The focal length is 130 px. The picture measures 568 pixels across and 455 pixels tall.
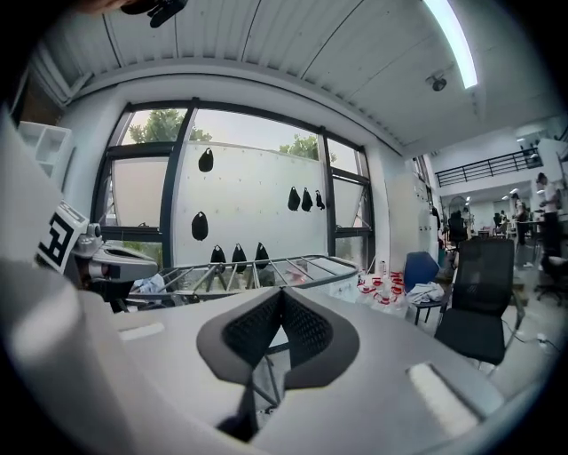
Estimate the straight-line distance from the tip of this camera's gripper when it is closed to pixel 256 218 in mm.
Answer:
1224

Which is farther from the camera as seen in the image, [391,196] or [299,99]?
[391,196]

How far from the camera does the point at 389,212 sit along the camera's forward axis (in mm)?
1649

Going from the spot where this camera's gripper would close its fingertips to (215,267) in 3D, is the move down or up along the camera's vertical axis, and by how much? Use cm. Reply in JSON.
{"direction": "down", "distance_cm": 21.7}

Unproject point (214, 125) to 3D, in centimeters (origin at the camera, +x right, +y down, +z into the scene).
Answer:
(-76.7, -104.3, 116.9)

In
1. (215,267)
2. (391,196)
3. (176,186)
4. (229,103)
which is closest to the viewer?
(215,267)

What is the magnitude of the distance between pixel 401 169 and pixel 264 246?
295.5 cm

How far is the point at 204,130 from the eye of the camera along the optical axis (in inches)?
44.45

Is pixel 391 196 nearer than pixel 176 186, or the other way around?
pixel 176 186

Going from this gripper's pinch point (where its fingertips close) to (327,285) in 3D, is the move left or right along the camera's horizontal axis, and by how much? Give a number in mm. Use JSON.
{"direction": "right", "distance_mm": 296}

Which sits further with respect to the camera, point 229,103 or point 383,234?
point 383,234

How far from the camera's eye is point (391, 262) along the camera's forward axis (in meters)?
1.56

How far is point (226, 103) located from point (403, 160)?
11.182 ft

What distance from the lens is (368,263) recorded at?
1.90m

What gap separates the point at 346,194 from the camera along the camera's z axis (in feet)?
5.96

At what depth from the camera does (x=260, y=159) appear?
52.94 inches

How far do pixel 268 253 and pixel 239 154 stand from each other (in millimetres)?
1063

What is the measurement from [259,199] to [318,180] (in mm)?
780

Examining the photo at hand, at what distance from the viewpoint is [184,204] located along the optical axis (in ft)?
3.43

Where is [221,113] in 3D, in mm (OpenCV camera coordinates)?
(-731, -1246, 1201)

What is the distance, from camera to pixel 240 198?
1244 millimetres

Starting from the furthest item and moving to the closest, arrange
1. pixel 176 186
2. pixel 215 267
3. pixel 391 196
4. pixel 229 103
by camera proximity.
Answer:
pixel 391 196
pixel 229 103
pixel 176 186
pixel 215 267

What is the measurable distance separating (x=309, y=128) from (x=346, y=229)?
57.15 inches

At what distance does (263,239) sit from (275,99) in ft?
5.12

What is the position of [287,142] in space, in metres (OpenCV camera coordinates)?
(0.032, -0.970, 1.499)

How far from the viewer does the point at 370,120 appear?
1.60 m

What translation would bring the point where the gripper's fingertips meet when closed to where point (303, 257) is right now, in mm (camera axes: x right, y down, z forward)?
(133, 184, 780)
